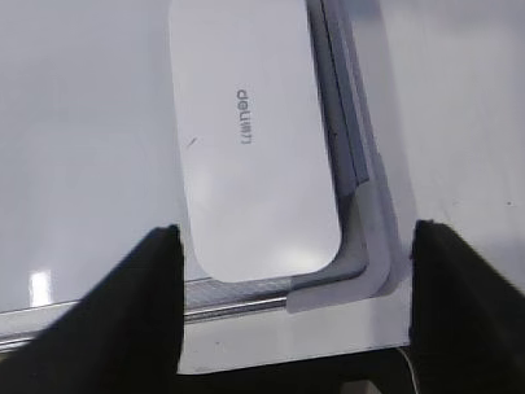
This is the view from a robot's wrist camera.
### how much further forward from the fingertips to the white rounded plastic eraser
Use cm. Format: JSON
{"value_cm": 13.7}

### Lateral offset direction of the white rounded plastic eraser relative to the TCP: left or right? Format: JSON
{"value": "left"}

